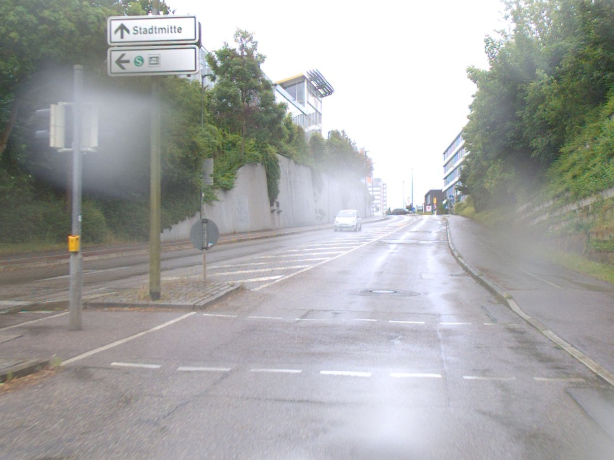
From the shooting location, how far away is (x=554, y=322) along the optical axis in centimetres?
1148

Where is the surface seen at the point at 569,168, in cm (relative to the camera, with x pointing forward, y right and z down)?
(3319, 1078, -239)

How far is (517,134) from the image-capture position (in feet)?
131

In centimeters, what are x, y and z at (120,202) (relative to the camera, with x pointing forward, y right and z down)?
(3737, -839, -117)

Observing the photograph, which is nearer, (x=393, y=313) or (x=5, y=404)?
(x=5, y=404)

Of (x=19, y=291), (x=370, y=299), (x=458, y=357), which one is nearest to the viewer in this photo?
(x=458, y=357)

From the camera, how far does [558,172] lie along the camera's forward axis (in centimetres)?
3485

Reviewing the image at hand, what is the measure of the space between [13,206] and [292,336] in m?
24.0

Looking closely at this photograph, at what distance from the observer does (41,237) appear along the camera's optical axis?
32673mm

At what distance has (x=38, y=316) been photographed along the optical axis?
12.3m

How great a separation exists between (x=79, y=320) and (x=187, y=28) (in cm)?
514

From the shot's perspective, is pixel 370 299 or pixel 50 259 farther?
pixel 50 259

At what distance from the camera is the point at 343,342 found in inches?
385

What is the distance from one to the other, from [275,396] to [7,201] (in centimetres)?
2652

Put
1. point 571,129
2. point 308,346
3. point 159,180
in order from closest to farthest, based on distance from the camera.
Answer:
point 308,346
point 571,129
point 159,180

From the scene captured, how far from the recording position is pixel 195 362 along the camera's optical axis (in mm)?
8509

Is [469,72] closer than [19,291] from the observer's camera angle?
No

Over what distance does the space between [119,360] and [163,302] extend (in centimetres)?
456

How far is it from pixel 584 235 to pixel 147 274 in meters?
13.7

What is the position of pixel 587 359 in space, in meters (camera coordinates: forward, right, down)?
(8.71, 3.01, 1.33)

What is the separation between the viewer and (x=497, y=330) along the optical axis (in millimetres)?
11052

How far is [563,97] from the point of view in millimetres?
31504

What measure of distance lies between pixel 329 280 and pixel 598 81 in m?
16.4
